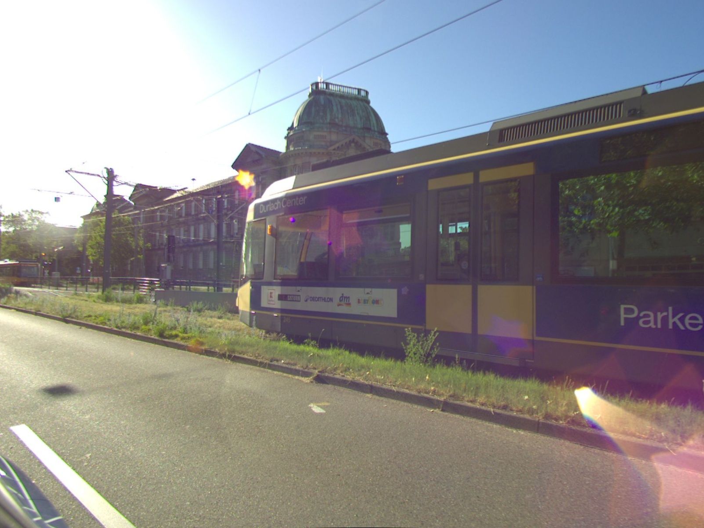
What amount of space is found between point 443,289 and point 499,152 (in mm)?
1896

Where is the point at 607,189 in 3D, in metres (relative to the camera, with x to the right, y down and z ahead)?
(3.96, -1.11, 6.65)

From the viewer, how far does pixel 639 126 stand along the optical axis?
4.56 m

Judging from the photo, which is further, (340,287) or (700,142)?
(340,287)

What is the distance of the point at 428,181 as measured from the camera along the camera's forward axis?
626 centimetres

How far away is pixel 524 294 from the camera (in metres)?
5.22

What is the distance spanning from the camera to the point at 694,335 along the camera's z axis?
409 centimetres

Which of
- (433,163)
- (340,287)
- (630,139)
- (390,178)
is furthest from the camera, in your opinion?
(340,287)

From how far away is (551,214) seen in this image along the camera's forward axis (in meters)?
5.14

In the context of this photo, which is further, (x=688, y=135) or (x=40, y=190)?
(x=40, y=190)

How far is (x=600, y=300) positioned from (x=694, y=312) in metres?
0.81

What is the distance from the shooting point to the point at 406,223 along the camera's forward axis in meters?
6.69

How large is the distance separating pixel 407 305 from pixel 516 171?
234 cm

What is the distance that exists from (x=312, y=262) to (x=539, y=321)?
405 centimetres

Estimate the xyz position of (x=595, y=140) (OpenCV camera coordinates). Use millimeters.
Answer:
(2709, -1331, 4773)

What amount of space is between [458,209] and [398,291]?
2771mm

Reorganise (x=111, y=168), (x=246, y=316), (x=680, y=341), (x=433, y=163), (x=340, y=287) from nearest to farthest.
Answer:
(x=680, y=341)
(x=433, y=163)
(x=340, y=287)
(x=246, y=316)
(x=111, y=168)

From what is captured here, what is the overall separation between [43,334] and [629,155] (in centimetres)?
1236

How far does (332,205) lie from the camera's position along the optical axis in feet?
25.2

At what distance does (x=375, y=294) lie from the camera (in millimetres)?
6833

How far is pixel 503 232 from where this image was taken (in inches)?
215

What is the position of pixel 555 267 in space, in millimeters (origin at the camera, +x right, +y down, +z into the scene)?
(2350, 39, 4993)

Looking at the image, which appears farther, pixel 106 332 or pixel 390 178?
pixel 106 332
